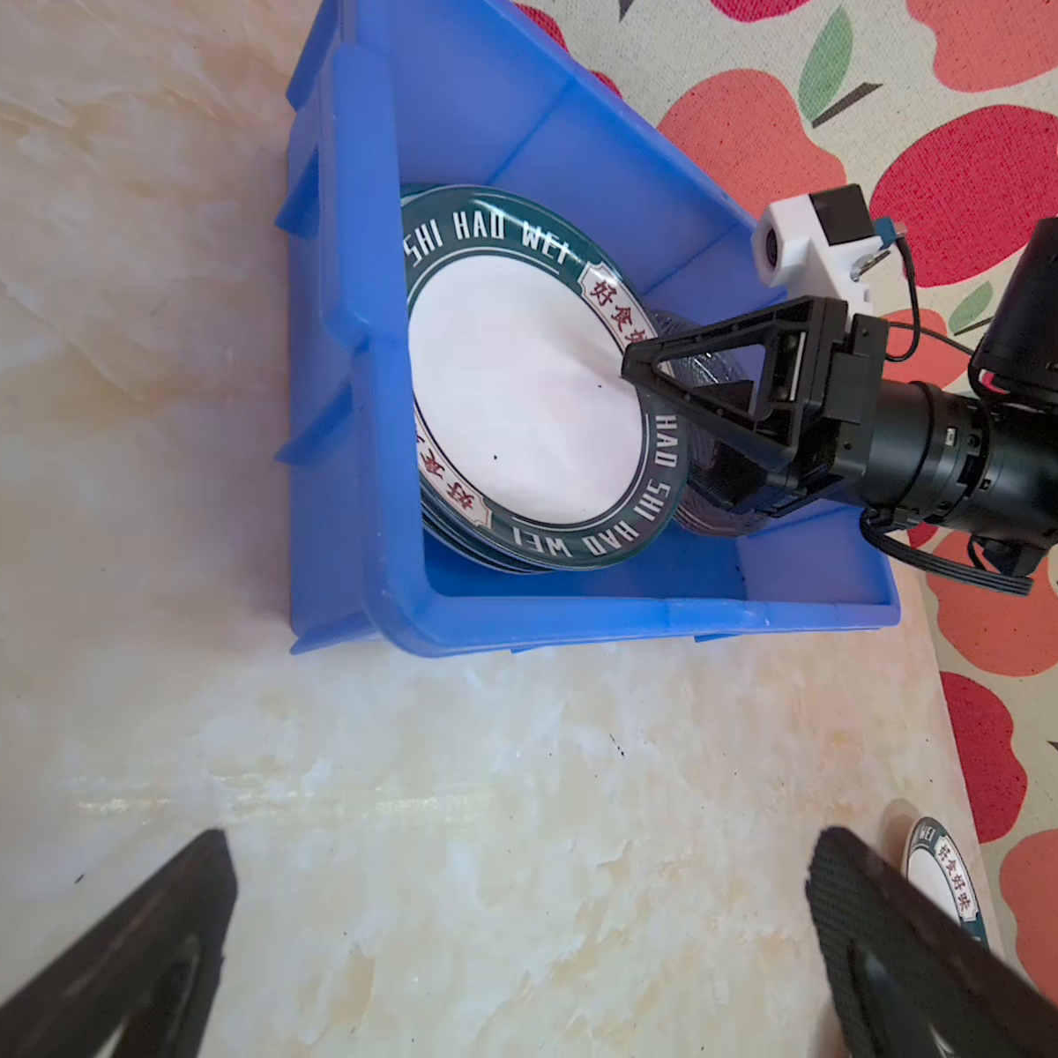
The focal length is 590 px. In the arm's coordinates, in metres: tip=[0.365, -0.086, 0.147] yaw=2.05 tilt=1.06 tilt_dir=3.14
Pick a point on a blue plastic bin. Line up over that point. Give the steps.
Blue plastic bin: at (435, 93)
Going straight down, the gripper lands at: (244, 830)
Offset right in the image ≈ 0.011 m
Offset up in the image ≈ 0.275 m
Image right, in the arm's axes = (cos(yaw), sin(yaw)) = (cos(2.05), sin(2.05)) = (-0.461, 0.887)
Image up, in the arm's axes = (-sin(yaw), cos(yaw)) = (-0.887, -0.461)
Move = offset right × image right + offset up × image up = 0.011 × (-0.461, 0.887) + 0.275 × (-0.887, -0.461) = (-0.249, -0.117) m
Goal = tip + move = (0.365, -0.086) + (-0.249, -0.117) = (0.116, -0.203) m
Distance to move = √((-0.249)² + (-0.117)²) = 0.275 m
Already lined up (within 0.02 m)? 0.275 ≥ 0.02, so no
